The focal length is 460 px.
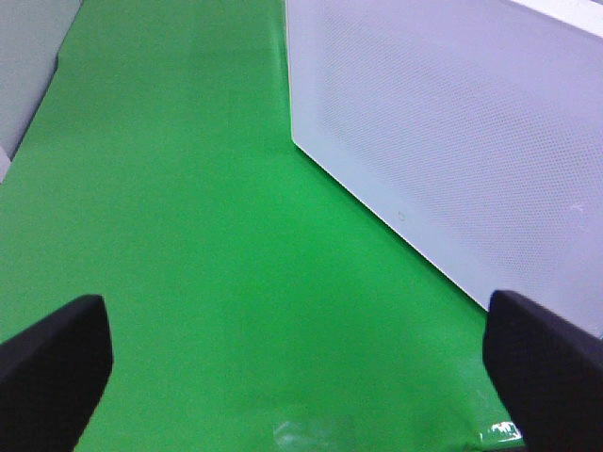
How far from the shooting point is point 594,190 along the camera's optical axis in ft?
0.884

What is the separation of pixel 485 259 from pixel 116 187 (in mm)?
400

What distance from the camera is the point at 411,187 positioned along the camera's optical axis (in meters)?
0.411

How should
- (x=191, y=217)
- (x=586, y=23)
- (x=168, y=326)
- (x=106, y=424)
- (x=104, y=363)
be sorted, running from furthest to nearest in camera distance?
(x=191, y=217) → (x=168, y=326) → (x=106, y=424) → (x=586, y=23) → (x=104, y=363)

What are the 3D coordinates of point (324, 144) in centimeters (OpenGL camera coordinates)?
(2.7, 6.6, -50.5)

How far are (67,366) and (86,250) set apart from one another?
0.412 metres

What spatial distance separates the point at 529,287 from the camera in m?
0.349

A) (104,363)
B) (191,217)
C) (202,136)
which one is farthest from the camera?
(202,136)

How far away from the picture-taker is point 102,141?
59.6cm

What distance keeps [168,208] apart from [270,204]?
113 millimetres

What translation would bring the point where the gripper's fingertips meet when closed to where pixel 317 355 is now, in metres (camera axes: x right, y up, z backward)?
(0.015, -0.093, -0.266)

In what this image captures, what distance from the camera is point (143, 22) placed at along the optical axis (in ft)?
2.682

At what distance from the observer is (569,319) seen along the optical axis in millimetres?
329

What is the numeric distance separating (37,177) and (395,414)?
0.474m

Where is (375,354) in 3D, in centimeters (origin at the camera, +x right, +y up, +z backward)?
(6.3, -12.3, -38.5)

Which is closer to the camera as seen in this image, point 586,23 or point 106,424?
point 586,23

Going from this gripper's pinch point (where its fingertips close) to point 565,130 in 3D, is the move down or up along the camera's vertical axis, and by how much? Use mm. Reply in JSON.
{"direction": "up", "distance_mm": 75}

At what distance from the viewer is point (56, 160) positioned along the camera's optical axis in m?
0.575

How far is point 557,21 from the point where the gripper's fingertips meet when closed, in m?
0.225

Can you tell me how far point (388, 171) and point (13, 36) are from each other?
56.1 cm

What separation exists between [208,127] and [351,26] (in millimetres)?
278

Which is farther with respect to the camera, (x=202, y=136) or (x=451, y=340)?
(x=202, y=136)

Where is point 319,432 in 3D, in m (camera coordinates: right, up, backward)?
(0.015, -0.168, -0.346)

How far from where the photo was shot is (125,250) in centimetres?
47.4

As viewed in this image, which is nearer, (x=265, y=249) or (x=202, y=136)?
(x=265, y=249)

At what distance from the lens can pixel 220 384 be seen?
375mm

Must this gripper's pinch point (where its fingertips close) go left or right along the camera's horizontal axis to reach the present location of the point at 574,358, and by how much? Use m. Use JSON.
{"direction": "right", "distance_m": 0.051}
